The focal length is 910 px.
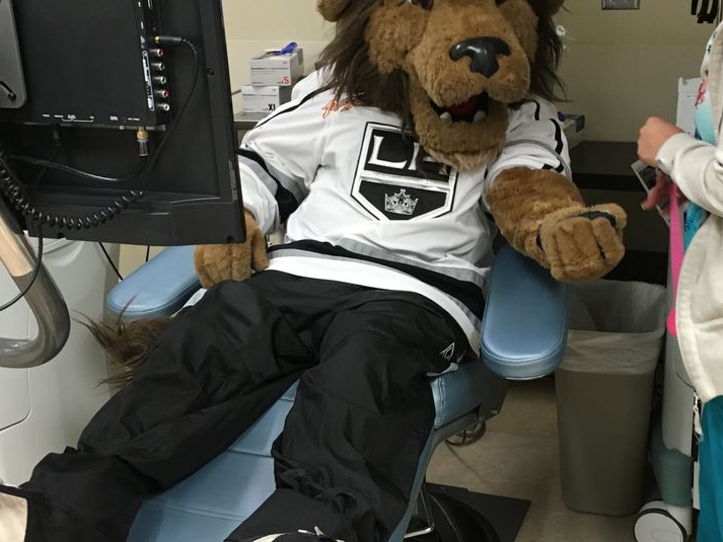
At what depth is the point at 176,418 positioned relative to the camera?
1283mm

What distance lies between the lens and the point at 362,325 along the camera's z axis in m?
1.35

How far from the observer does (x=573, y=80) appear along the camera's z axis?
2347mm

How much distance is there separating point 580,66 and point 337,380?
142cm

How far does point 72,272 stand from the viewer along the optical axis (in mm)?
1889

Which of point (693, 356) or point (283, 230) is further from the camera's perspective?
point (283, 230)

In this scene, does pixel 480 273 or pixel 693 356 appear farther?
pixel 480 273

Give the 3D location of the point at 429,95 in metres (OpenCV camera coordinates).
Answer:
(0.11, -0.29, 1.47)

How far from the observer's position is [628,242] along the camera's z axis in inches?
96.8

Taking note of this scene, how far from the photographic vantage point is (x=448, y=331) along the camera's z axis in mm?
1418

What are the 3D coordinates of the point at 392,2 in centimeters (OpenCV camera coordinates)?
(5, -44, 148)

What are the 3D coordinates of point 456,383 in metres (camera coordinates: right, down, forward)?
(0.15, 0.17, 1.40)

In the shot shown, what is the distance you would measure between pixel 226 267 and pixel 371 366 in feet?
1.12

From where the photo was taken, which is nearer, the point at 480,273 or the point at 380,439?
the point at 380,439

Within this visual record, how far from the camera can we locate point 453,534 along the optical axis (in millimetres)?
1817

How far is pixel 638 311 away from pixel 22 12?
143 cm

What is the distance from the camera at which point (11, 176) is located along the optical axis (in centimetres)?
100

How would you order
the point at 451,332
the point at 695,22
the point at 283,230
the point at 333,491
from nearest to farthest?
the point at 333,491 < the point at 451,332 < the point at 283,230 < the point at 695,22

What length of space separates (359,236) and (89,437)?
1.74 ft

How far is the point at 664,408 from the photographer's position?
5.71ft

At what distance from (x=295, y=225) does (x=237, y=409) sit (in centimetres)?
41

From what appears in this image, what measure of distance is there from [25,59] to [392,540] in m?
0.72

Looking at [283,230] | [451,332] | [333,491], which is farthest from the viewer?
[283,230]
